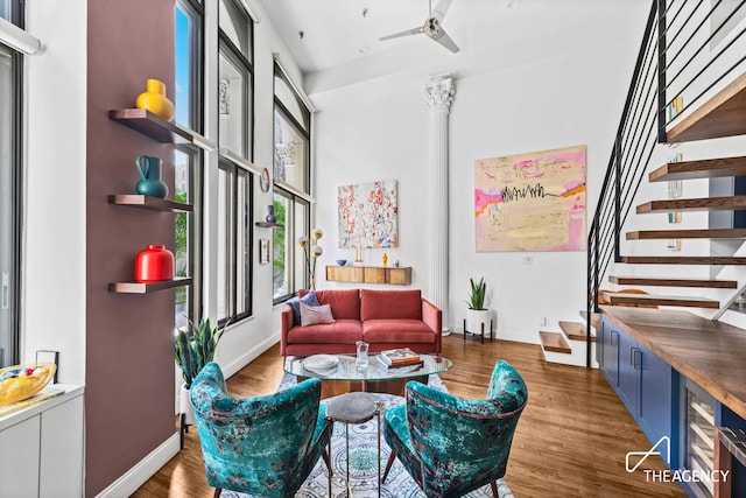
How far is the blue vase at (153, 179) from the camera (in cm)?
179.2
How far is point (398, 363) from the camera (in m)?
2.434
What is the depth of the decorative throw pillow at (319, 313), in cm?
380.7
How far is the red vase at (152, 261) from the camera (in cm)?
179.2
